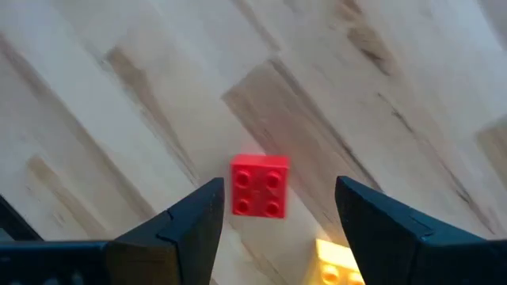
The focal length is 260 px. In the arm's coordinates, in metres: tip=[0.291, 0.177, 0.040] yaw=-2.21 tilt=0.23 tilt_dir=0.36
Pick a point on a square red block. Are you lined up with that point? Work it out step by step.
Square red block: pixel (260, 185)
Going straight down, the gripper lands at: (291, 154)
Error right in the image ~ -0.016 m
Error up in the image ~ -0.014 m
Image right, in the arm's axes = (cos(yaw), sin(yaw)) = (cos(-2.21), sin(-2.21)) = (-0.597, -0.803)
Image up, in the arm's axes = (-sin(yaw), cos(yaw)) = (0.803, -0.597)
Move = error right * image right + error up * image up = -0.016 * (-0.597, -0.803) + (-0.014) * (0.803, -0.597) = (-0.002, 0.021) m
Goal = tip + move = (0.291, 0.177) + (-0.002, 0.021) = (0.289, 0.198) m
Length of the move = sqrt((-0.002)**2 + 0.021**2) = 0.021 m
Lined up (within 0.02 m)? 0.021 >= 0.02, so no
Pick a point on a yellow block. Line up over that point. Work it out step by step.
Yellow block: pixel (338, 262)
Going straight down, the gripper lands at: (291, 154)
Error right in the image ~ 0.030 m
Error up in the image ~ -0.061 m
Image right, in the arm's axes = (cos(yaw), sin(yaw)) = (cos(-2.21), sin(-2.21)) = (-0.597, -0.803)
Image up, in the arm's axes = (-sin(yaw), cos(yaw)) = (0.803, -0.597)
Move = error right * image right + error up * image up = 0.030 * (-0.597, -0.803) + (-0.061) * (0.803, -0.597) = (-0.067, 0.012) m
Goal = tip + move = (0.291, 0.177) + (-0.067, 0.012) = (0.224, 0.189) m
Length of the move = sqrt((-0.067)**2 + 0.012**2) = 0.068 m
Lined up before the move (within 0.02 m)? 0.068 >= 0.02, so no
